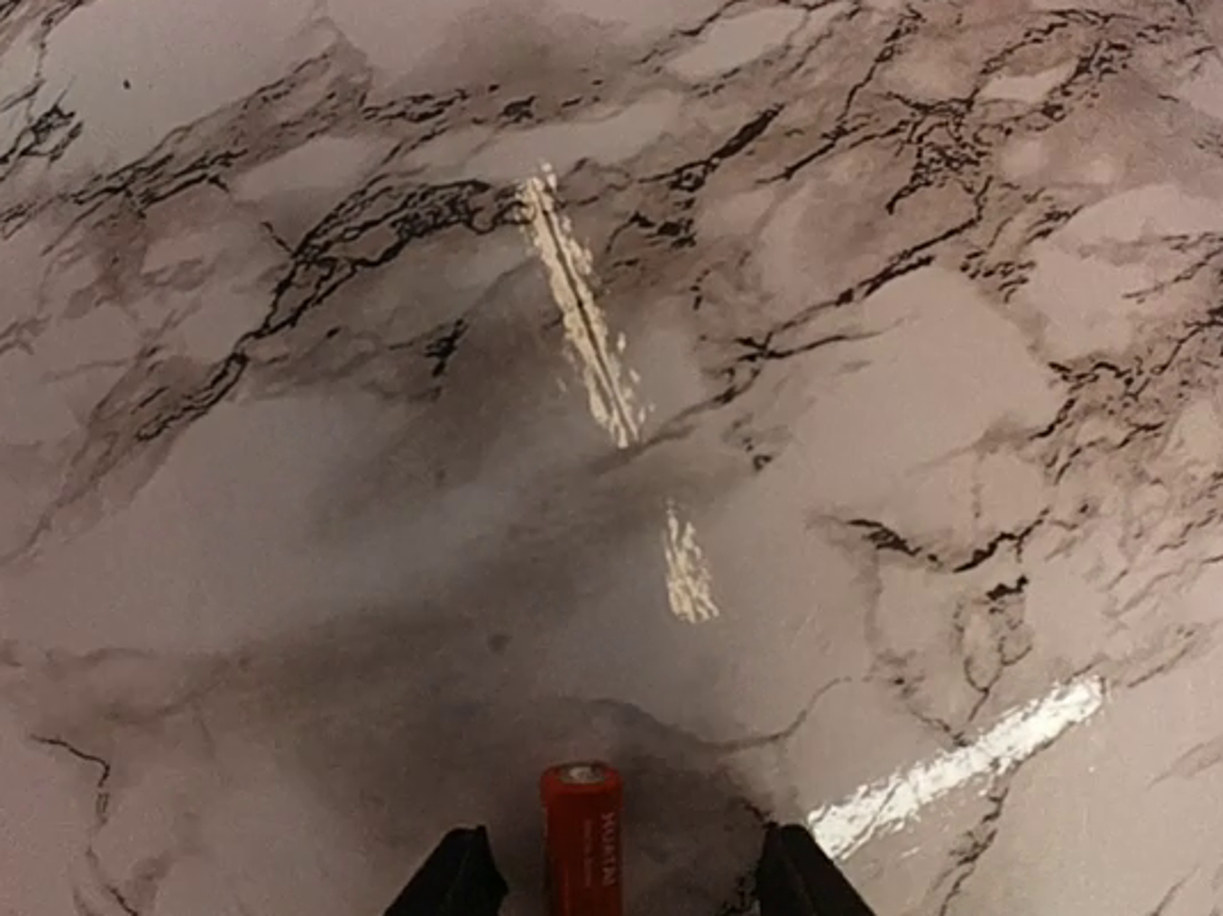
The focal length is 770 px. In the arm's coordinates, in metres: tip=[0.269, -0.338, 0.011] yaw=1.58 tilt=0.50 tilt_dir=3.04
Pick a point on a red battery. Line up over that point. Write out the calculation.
Red battery: pixel (582, 791)
Where the gripper would land: (627, 864)
Offset right in the image ~ -0.006 m
Offset up in the image ~ 0.013 m
Image right, in the arm's axes = (cos(yaw), sin(yaw)) = (cos(1.58), sin(1.58)) = (-0.009, 1.000)
Image up, in the arm's axes = (-sin(yaw), cos(yaw)) = (-1.000, -0.009)
Move = offset right * image right + offset up * image up = -0.006 * (-0.009, 1.000) + 0.013 * (-1.000, -0.009) = (-0.013, -0.006) m
Target = tip + move = (0.269, -0.338) + (-0.013, -0.006) = (0.256, -0.344) m
Distance to move = sqrt((-0.013)**2 + (-0.006)**2) = 0.014 m
Lined up already (within 0.02 m)? 0.014 < 0.02, so yes
